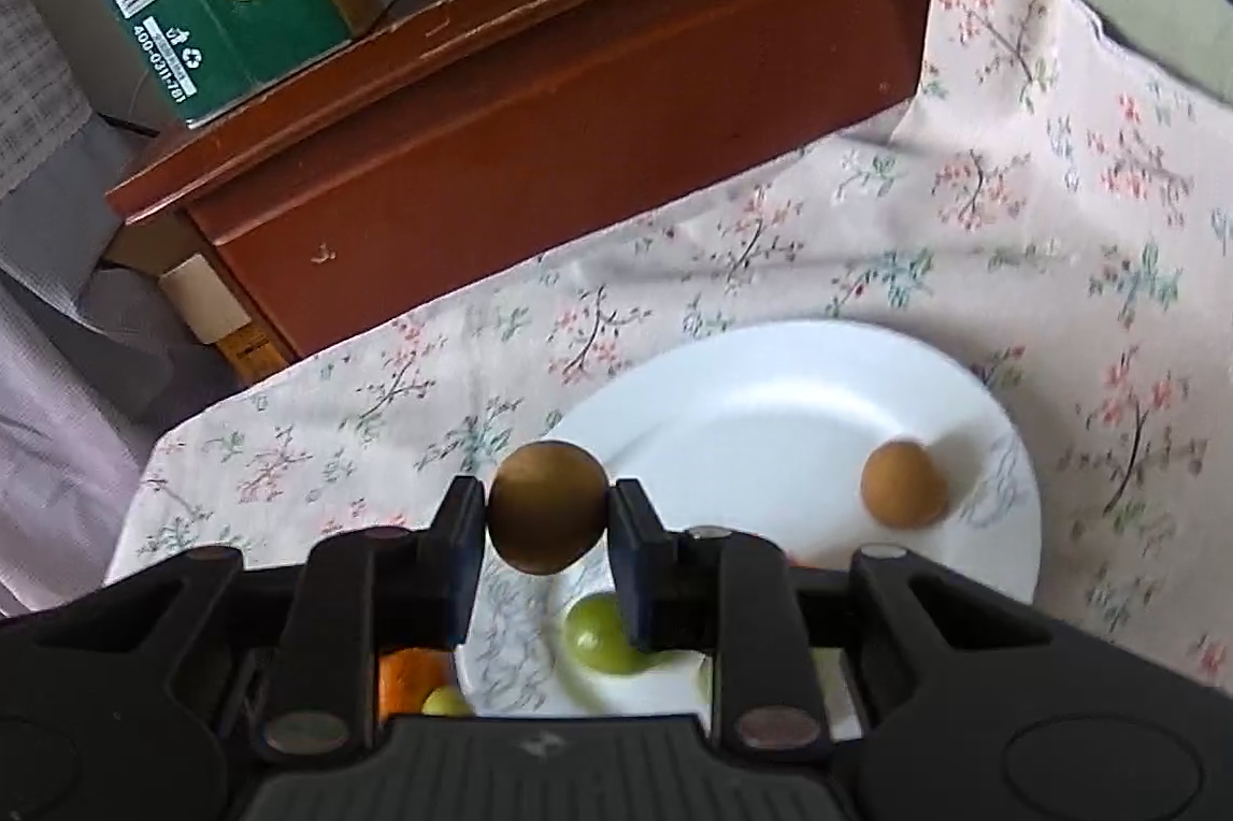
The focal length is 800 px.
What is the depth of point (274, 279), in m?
0.451
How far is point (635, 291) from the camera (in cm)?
38.7
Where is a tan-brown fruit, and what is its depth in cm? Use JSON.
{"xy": [903, 483], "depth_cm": 22.6}
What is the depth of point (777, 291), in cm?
34.3
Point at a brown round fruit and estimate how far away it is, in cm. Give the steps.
Pixel: (547, 519)
Endpoints: (542, 575), (553, 440)
Span in the image = √((553 − 542)² + (575 − 440)²) = 135 px
True span ≈ 2.4 cm
Distance = focal length × true span / span in the image = 800 × 2.4 / 135 = 14.2 cm
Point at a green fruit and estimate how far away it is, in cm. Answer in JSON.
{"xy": [601, 636], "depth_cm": 23.4}
